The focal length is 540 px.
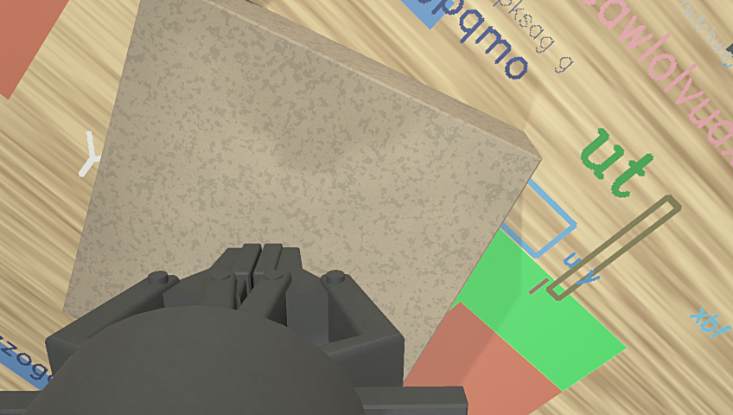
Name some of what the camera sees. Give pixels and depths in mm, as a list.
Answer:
- box (291,165): 196 mm

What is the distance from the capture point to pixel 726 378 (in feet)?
0.847

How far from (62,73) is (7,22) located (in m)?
0.029

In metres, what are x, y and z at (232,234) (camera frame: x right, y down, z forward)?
(-0.052, 0.011, 0.209)

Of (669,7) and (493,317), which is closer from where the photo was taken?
(669,7)

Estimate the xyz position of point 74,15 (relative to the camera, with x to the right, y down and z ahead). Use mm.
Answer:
(-121, -80, 222)

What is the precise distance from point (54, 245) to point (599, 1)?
0.269 m

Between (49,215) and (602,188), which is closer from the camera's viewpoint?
(602,188)

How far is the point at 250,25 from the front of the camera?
0.586 feet

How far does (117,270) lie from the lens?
0.221m

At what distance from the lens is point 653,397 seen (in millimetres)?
266

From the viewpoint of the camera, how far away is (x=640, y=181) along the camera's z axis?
0.226 metres

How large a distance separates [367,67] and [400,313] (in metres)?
0.097

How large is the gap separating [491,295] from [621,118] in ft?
0.317

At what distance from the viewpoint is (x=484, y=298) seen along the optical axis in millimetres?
254

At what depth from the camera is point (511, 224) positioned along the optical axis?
239 millimetres

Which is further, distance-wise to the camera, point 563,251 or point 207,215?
point 563,251

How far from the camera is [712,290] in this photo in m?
0.242
